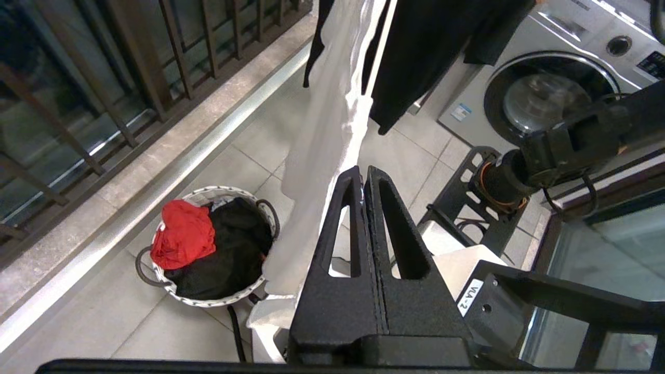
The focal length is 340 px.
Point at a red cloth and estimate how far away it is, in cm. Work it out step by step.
Position in the image: (183, 240)
Endpoints: (177, 269), (195, 206)
Size in pixels = √((195 − 177)² + (269 − 206)²) = 66 px
True size ≈ 18.9 cm
Distance = focal length × true size / size in pixels = 340 × 18.9 / 66 = 97.4 cm
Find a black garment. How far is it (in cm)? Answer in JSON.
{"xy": [234, 255], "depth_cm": 104.0}
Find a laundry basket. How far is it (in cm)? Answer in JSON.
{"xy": [171, 288], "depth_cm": 96.8}
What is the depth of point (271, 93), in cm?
158.8
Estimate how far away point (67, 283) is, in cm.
115.3
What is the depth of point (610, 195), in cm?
146.9
